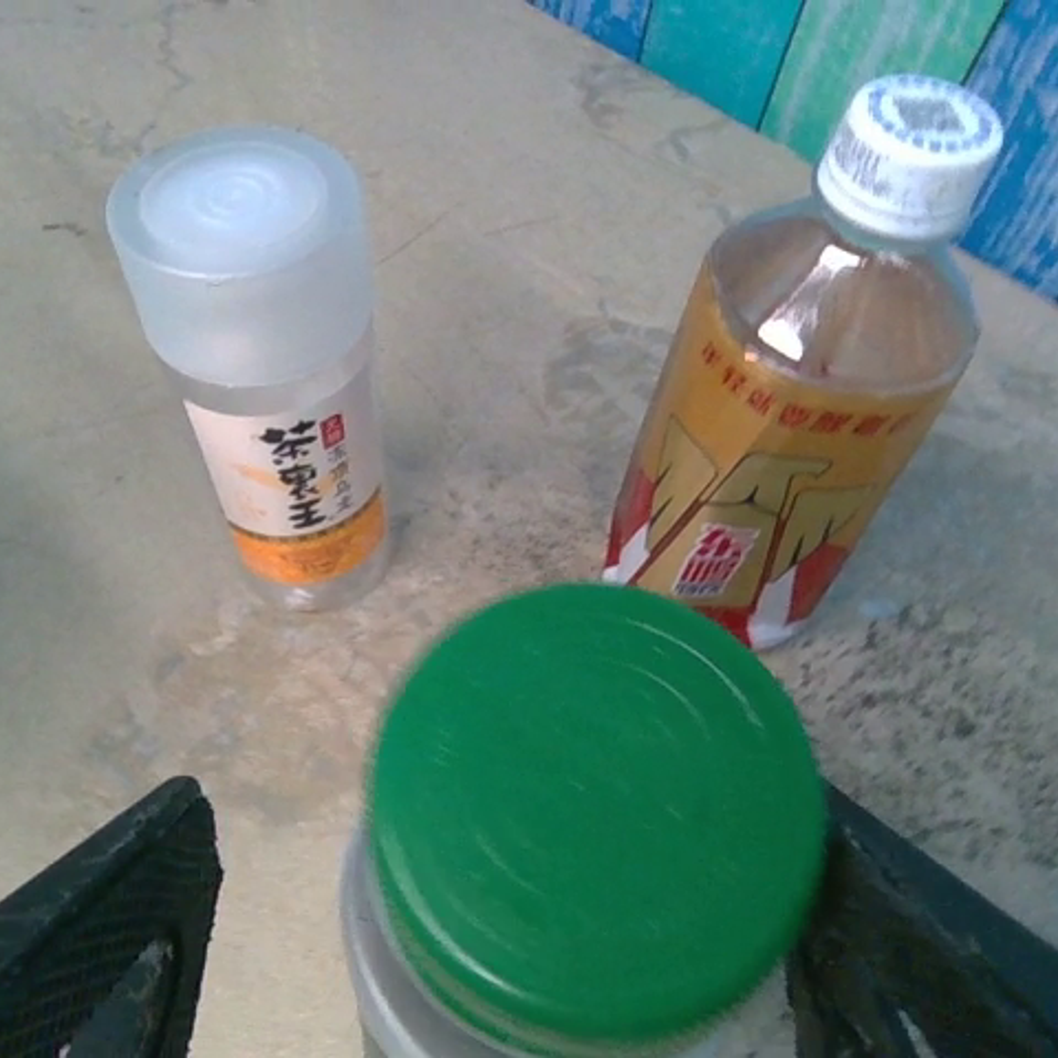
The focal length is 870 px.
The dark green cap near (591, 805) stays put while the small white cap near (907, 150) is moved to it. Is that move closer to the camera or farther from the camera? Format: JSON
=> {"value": "closer"}
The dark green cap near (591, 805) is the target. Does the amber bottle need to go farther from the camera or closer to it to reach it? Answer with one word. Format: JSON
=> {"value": "closer"}
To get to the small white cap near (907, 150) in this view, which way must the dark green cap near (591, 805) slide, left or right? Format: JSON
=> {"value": "right"}
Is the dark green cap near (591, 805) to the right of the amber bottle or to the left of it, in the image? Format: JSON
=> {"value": "left"}
